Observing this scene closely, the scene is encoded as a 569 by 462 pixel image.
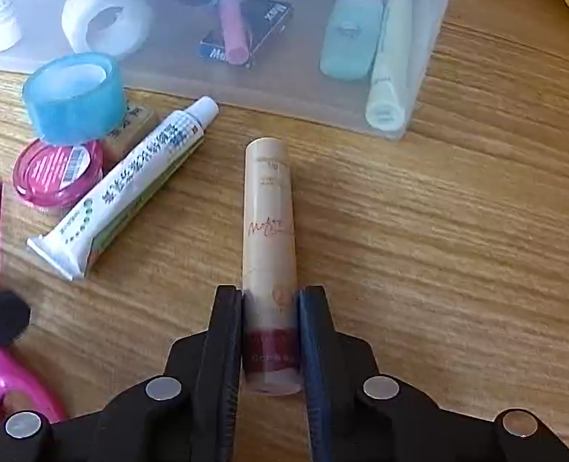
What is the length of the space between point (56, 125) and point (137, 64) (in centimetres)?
4.8

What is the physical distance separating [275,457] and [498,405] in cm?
6.6

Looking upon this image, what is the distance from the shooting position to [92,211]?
13.8cm

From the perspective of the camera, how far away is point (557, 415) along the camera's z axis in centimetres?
11.3

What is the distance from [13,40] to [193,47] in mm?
97

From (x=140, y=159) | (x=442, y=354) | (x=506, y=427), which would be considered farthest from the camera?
(x=140, y=159)

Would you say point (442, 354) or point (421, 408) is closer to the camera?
point (421, 408)

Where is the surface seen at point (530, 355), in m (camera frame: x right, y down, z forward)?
(0.077, 0.040, 0.124)

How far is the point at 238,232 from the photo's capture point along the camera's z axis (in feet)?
0.485

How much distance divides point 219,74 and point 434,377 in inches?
5.14

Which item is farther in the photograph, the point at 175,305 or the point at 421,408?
the point at 175,305

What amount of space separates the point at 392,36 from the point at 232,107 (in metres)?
0.075

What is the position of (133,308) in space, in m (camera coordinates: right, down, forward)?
(-0.046, 0.024, 0.132)

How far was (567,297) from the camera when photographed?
0.135 metres

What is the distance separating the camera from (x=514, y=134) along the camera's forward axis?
176mm

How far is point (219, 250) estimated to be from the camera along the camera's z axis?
0.473 ft

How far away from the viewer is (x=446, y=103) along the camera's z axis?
0.185 metres

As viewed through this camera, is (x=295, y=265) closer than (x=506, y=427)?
No

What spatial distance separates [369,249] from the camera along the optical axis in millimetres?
145

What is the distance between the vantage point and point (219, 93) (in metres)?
0.175

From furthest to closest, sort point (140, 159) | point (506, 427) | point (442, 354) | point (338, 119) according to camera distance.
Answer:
point (338, 119) > point (140, 159) > point (442, 354) > point (506, 427)

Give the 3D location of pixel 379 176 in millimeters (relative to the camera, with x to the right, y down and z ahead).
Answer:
(35, -19, 162)
